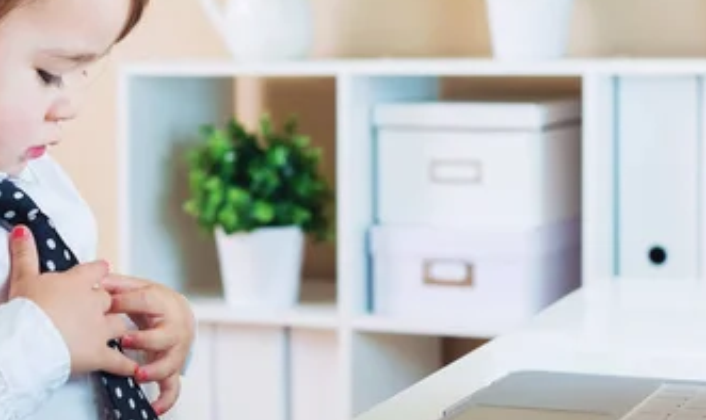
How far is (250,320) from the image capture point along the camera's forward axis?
2.61m

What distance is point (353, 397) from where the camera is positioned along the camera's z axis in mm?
2571

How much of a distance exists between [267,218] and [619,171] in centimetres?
51

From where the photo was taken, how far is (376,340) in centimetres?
262

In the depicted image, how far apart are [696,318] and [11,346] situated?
0.61m

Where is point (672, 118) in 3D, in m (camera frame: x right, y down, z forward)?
(0.44, -0.13, 2.44)

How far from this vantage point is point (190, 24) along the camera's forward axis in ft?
9.66

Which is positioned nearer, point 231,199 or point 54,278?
point 54,278

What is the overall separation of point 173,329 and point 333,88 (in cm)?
156

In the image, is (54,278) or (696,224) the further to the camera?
(696,224)

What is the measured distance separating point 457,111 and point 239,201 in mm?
344

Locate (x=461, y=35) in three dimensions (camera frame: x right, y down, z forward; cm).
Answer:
(17, -27, 277)

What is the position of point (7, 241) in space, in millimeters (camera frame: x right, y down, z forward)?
(-245, 23, 1255)

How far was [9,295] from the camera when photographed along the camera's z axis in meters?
1.23

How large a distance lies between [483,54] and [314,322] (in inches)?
20.3

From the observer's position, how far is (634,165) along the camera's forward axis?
8.08 feet

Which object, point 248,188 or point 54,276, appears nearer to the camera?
point 54,276

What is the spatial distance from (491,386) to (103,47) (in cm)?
36

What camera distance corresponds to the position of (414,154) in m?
2.54

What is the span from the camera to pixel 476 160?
8.20 ft

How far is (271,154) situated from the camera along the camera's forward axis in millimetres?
2607
